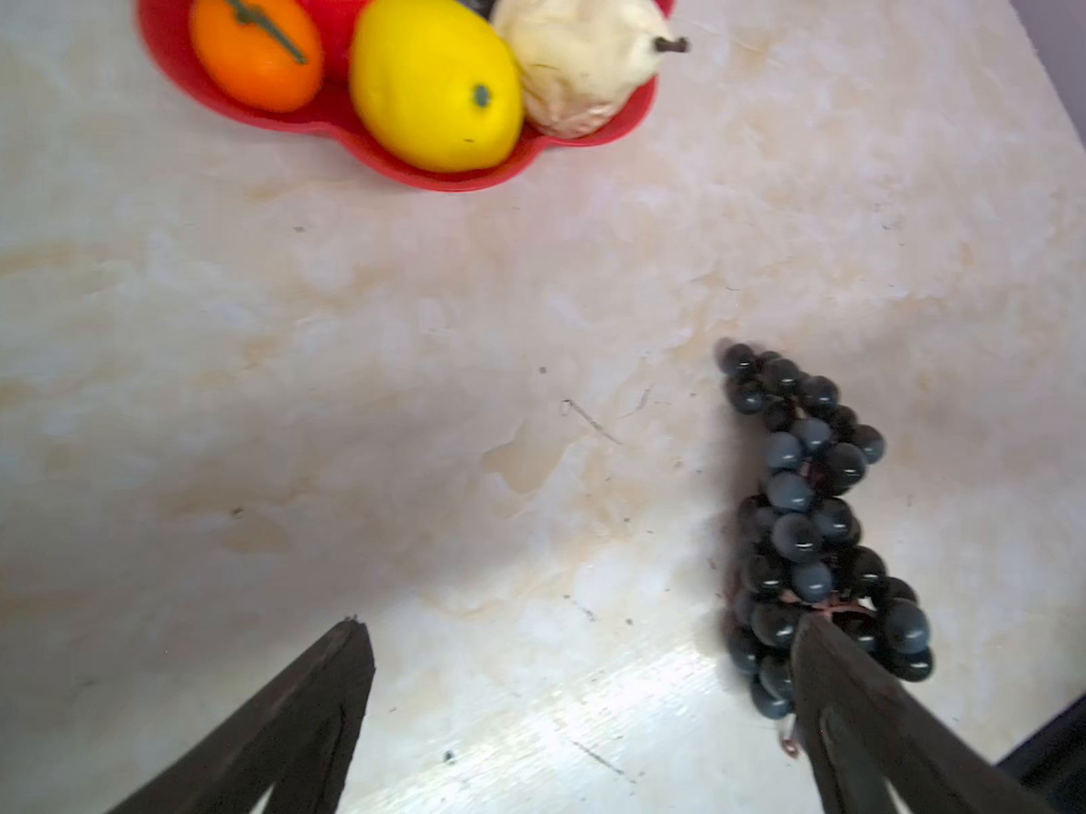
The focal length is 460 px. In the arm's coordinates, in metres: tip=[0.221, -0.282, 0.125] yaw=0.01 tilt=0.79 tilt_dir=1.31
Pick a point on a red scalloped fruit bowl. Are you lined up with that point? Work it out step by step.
Red scalloped fruit bowl: pixel (164, 43)
Where the gripper would land if it went straight down: (509, 587)
Error right in the picture ≈ -0.140 m
Error up in the picture ≈ 0.183 m
Picture right, in the arm's axes = (cos(yaw), sin(yaw)) = (cos(0.01), sin(0.01)) = (1.000, 0.010)
Picture up, in the arm's axes = (-sin(yaw), cos(yaw)) = (-0.010, 1.000)
Move = error right × picture right + error up × picture up = -0.140 × (1.000, 0.010) + 0.183 × (-0.010, 1.000) = (-0.142, 0.182) m
New position = tip + move = (0.221, -0.282) + (-0.142, 0.182) = (0.079, -0.100) m
Distance to move = √((-0.142)² + 0.182²) = 0.231 m
Lined up (within 0.02 m)? 0.231 ≥ 0.02, so no
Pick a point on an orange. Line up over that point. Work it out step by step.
Orange: pixel (259, 72)
Where the gripper would land if it went straight down: (509, 587)
Error right in the picture ≈ -0.109 m
Error up in the picture ≈ 0.180 m
Picture right, in the arm's axes = (cos(yaw), sin(yaw)) = (cos(0.01), sin(0.01)) = (1.000, 0.010)
Picture up, in the arm's axes = (-sin(yaw), cos(yaw)) = (-0.010, 1.000)
Move = error right × picture right + error up × picture up = -0.109 × (1.000, 0.010) + 0.180 × (-0.010, 1.000) = (-0.111, 0.179) m
New position = tip + move = (0.221, -0.282) + (-0.111, 0.179) = (0.110, -0.103) m
Distance to move = √((-0.111)² + 0.179²) = 0.211 m
Lined up already (within 0.02 m)? 0.211 ≥ 0.02, so no
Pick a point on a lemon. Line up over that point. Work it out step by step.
Lemon: pixel (436, 74)
Where the gripper would land if it went straight down: (509, 587)
Error right in the picture ≈ -0.043 m
Error up in the picture ≈ 0.172 m
Picture right, in the arm's axes = (cos(yaw), sin(yaw)) = (cos(0.01), sin(0.01)) = (1.000, 0.010)
Picture up, in the arm's axes = (-sin(yaw), cos(yaw)) = (-0.010, 1.000)
Move = error right × picture right + error up × picture up = -0.043 × (1.000, 0.010) + 0.172 × (-0.010, 1.000) = (-0.045, 0.172) m
New position = tip + move = (0.221, -0.282) + (-0.045, 0.172) = (0.176, -0.110) m
Distance to move = √((-0.045)² + 0.172²) = 0.178 m
Lined up already (within 0.02 m)? 0.178 ≥ 0.02, so no
